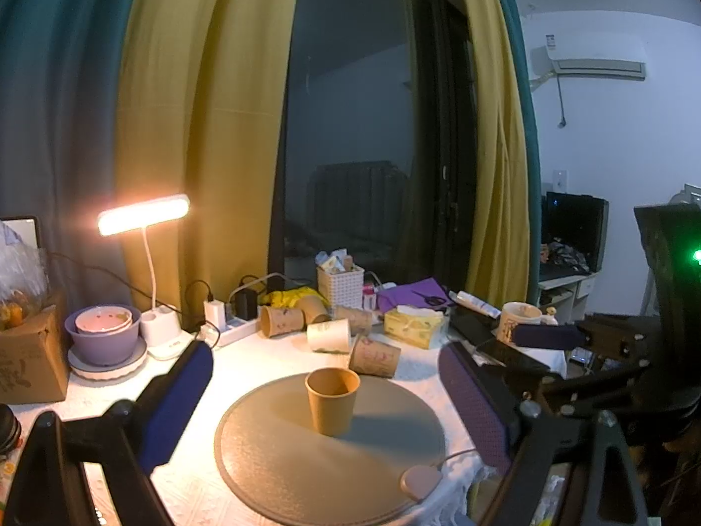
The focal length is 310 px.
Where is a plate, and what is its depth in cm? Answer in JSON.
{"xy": [96, 373], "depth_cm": 39.1}
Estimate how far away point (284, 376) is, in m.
0.512
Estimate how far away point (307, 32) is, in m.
0.717
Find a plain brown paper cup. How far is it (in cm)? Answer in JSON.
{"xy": [340, 402], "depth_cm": 34.5}
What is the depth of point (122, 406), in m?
0.067
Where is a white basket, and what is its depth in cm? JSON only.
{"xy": [343, 289], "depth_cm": 76.2}
